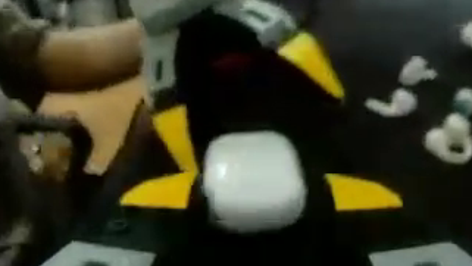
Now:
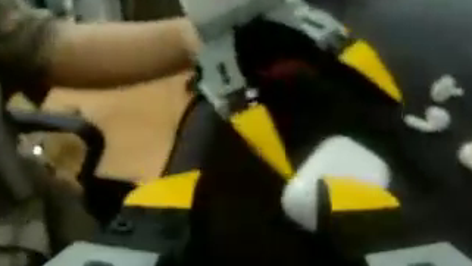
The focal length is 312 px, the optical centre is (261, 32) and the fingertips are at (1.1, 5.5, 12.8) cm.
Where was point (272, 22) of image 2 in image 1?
[221, 16]
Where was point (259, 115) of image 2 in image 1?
[179, 112]
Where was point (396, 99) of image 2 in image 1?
[332, 92]
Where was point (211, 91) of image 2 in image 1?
[146, 89]
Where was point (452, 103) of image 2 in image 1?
[422, 86]
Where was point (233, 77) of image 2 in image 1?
[165, 74]
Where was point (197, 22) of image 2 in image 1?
[142, 20]
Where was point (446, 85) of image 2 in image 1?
[417, 68]
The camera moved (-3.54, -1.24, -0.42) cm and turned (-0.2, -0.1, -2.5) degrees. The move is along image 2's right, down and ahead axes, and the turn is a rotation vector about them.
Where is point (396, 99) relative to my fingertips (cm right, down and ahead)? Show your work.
In image 1: (332, 92)
Lens distortion: too large to triangulate
Estimated depth ≈ 16.6 cm
Right of the camera ≈ 7.8 cm
Down from the camera ≈ 3.9 cm
Offset = (right, down, depth) − fingertips = (7.8, 3.9, 16.6) − (1.1, 5.5, 12.8) = (6.7, -1.6, 3.8) cm
Between the fingers? no
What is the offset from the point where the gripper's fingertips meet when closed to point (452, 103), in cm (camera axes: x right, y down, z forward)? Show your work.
In image 1: (422, 86)
Lens distortion: too large to triangulate
Estimated depth ≈ 21.9 cm
Right of the camera ≈ 15.8 cm
Down from the camera ≈ 5.9 cm
Offset = (right, down, depth) − fingertips = (15.8, 5.9, 21.9) − (1.1, 5.5, 12.8) = (14.7, 0.4, 9.1) cm
Between the fingers? no
